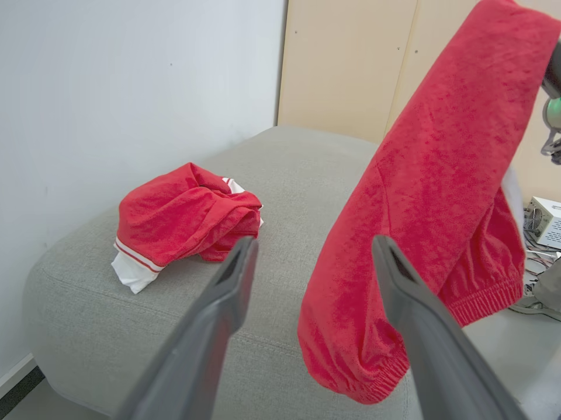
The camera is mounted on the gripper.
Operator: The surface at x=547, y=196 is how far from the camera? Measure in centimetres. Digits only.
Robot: 130.4
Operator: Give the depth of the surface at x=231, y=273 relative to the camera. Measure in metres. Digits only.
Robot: 0.089
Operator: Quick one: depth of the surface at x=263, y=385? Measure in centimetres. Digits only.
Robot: 30.7
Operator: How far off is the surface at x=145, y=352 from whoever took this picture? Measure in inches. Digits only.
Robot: 13.3
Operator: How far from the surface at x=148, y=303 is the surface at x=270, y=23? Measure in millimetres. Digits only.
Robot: 1291
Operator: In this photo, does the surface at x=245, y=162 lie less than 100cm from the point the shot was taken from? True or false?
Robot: True.
